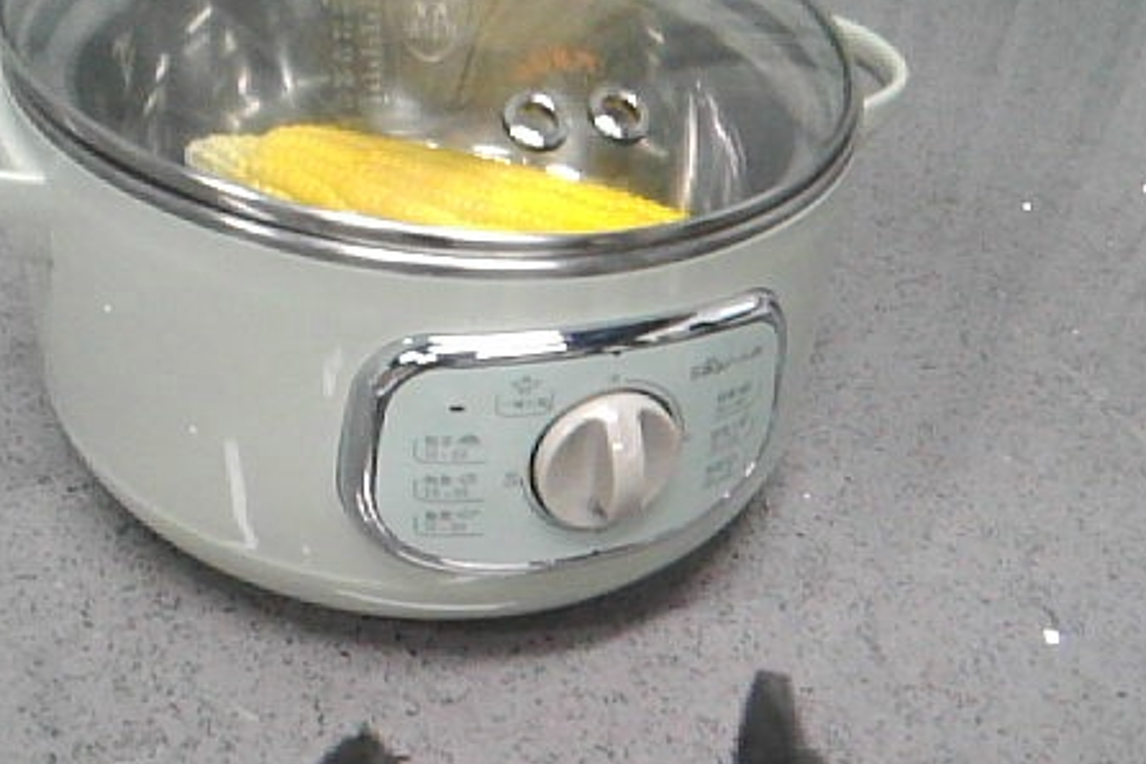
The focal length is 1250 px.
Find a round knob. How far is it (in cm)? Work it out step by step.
Location: (606, 457)
Edge pixels: (540, 493), (677, 425)
Span in pixels = sqrt((677 - 540)^2 + (493 - 425)^2) = 153 px
Physical span ≈ 3.9 cm
Depth = focal length * physical span / span in pixels = 1250 * 3.9 / 153 = 31.9 cm
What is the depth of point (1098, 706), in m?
0.389
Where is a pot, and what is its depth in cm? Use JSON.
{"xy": [401, 414], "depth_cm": 29.4}
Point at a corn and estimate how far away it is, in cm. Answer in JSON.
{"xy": [316, 165], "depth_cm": 38.4}
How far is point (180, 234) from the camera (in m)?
0.283
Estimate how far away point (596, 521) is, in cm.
32.5
